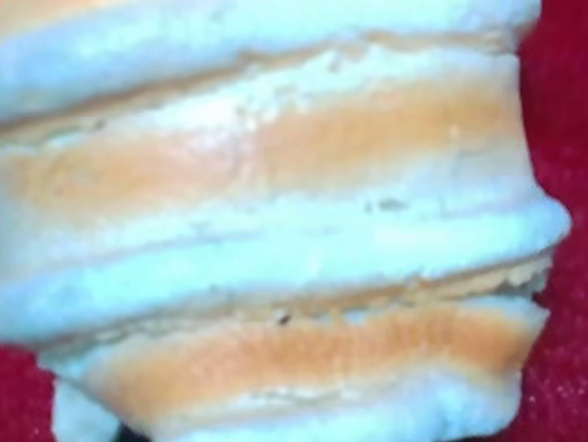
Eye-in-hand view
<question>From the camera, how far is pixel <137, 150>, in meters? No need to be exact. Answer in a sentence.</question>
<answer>Pixel <137, 150> appears at a camera distance of 0.09 meters.</answer>
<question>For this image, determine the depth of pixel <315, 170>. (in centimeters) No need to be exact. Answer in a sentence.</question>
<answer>Pixel <315, 170> appears at a camera distance of 9 centimeters.</answer>
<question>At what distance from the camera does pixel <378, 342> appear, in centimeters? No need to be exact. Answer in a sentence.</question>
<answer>Looking through the camera, pixel <378, 342> is about 9 centimeters away.</answer>
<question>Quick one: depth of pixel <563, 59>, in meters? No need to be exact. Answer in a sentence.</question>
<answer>Pixel <563, 59> sits 0.14 meters from the camera.</answer>
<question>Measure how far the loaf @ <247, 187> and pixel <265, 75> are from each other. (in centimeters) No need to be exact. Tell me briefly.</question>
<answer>Straight-line distance, the loaf @ <247, 187> to pixel <265, 75>: 1 centimeter.</answer>
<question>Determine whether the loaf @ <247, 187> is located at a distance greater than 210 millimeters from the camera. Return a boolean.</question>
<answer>false</answer>
